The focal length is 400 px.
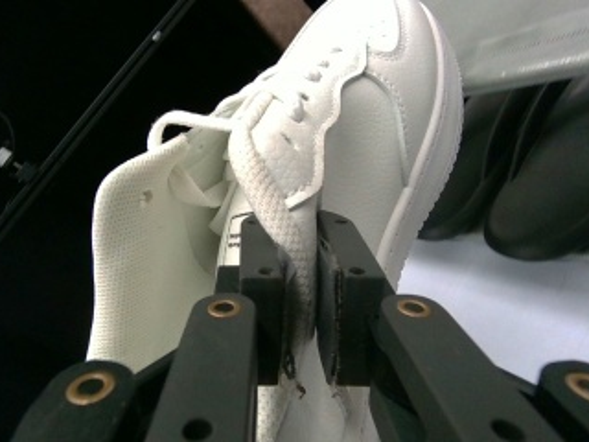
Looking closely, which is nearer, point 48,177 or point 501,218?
point 501,218

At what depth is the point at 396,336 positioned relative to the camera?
6.5cm

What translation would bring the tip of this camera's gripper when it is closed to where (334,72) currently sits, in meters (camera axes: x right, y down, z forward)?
(0.014, -0.056, 0.023)

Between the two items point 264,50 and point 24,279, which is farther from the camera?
point 264,50

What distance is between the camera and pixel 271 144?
0.323 feet

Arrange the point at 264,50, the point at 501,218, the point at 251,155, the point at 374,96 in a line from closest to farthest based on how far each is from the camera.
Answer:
the point at 251,155 → the point at 374,96 → the point at 501,218 → the point at 264,50

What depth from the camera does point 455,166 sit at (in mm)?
436

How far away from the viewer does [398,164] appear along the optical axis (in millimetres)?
153

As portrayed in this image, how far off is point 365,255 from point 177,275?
2.94 inches

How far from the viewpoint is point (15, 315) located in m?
1.008

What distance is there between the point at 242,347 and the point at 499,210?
0.354 metres

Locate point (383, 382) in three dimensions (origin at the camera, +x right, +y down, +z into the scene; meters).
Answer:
(0.015, 0.028, 0.071)

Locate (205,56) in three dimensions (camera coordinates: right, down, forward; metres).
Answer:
(-0.273, -0.502, 1.197)

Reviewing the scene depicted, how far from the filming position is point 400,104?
0.144 meters

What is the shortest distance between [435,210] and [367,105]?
12.02 inches

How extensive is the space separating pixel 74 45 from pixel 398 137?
1142 millimetres

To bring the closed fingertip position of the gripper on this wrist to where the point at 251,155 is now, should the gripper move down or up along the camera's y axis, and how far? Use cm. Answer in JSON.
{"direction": "up", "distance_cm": 2.2}

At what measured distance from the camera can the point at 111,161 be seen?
109.1cm

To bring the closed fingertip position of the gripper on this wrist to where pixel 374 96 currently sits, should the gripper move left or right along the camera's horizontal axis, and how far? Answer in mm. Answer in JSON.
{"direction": "right", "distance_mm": 28}

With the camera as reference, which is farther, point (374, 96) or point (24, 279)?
point (24, 279)

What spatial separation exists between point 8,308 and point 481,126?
1156 mm

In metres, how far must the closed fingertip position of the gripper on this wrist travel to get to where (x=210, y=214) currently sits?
0.046

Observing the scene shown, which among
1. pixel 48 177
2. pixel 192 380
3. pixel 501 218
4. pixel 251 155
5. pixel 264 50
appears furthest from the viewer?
pixel 264 50

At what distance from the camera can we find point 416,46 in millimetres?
159

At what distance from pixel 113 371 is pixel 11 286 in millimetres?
1196

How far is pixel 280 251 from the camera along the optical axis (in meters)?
0.091

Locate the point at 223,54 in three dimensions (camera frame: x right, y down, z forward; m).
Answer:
(-0.224, -0.523, 1.237)
